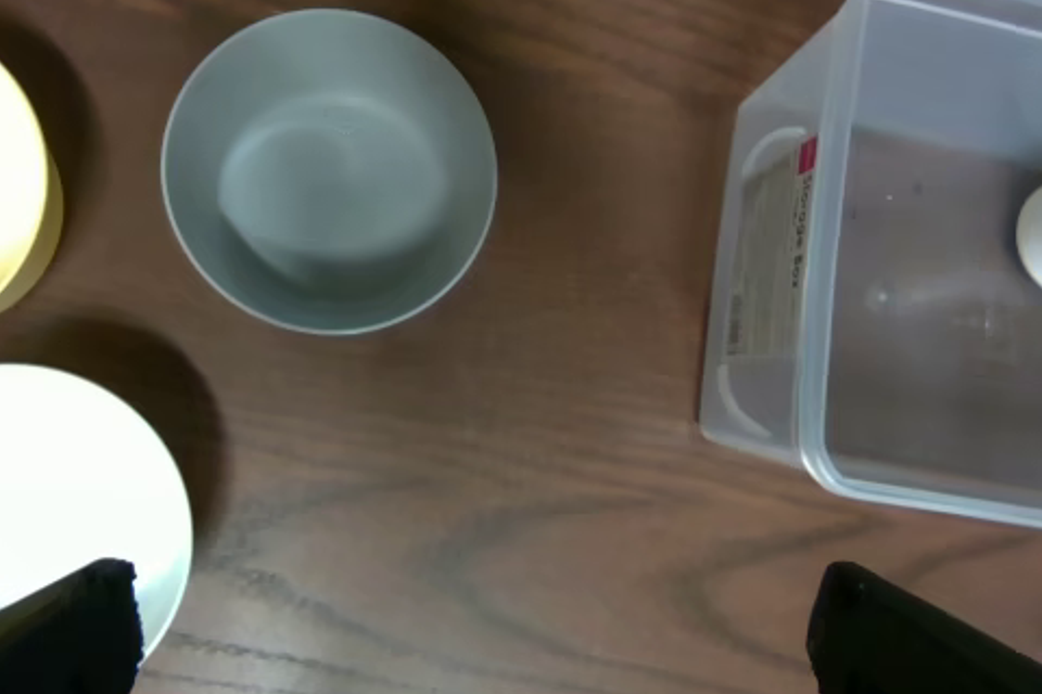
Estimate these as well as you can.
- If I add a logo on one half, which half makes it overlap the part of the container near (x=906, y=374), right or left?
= right
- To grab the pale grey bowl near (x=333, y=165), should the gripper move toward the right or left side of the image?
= left
